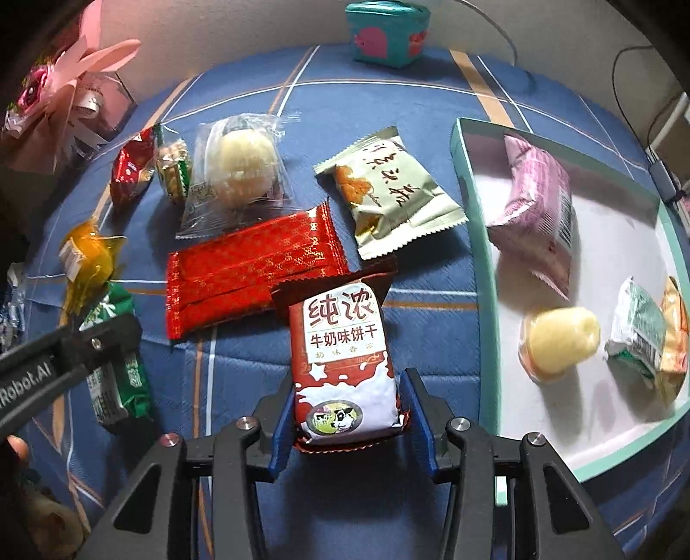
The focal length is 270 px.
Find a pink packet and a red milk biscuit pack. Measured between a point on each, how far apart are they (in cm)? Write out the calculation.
Pink packet: at (539, 207), depth ≈ 10.7 cm
Red milk biscuit pack: at (343, 362), depth ≈ 9.9 cm
Gap across the image ≈ 12.5 cm
Depth gap = 10.7 − 9.9 = 0.8 cm
Straight-line distance = √(gap across the image² + depth gap²) = √(12.5² + 0.8²) = 12.5 cm
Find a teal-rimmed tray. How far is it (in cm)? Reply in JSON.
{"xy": [485, 276], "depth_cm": 11.8}
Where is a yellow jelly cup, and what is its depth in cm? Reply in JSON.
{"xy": [561, 338], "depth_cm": 9.8}
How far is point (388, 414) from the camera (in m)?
0.089
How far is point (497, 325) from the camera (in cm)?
10.4
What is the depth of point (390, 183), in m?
0.140
